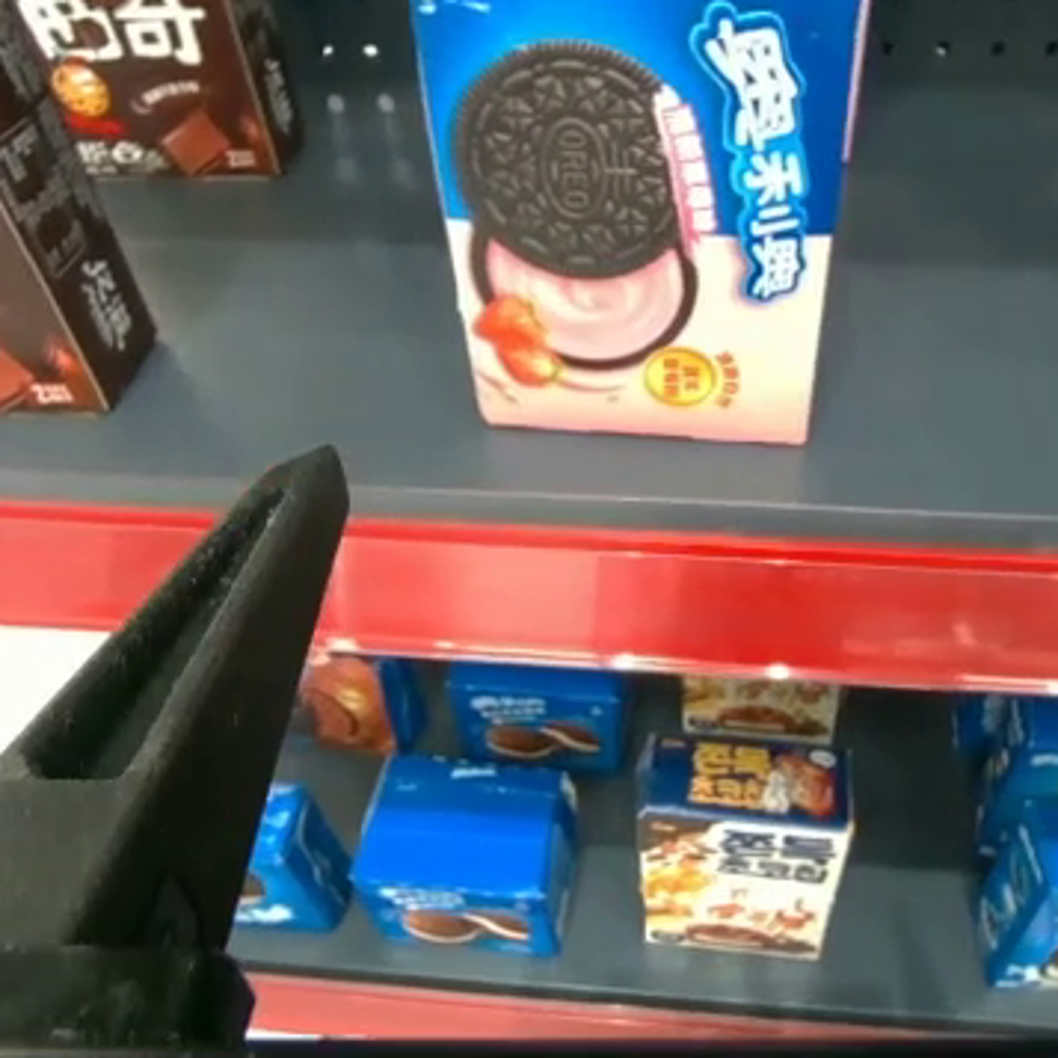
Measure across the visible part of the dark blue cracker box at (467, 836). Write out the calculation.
True size ≈ 10.8 cm
Edge pixels: (455, 944), (476, 762)
Size in the image = √((476 - 455)² + (944 - 762)²) = 183 px
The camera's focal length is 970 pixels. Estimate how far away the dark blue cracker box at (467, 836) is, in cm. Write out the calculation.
Distance from the camera = focal length × true size / size in the image = 970 × 10.8 / 183 = 57.2 cm
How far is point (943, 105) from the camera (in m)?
0.429
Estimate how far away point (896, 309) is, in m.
0.328
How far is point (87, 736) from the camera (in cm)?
8.2
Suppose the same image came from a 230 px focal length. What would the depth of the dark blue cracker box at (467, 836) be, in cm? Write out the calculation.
Distance from the camera = focal length × true size / size in the image = 230 × 10.8 / 183 = 13.6 cm
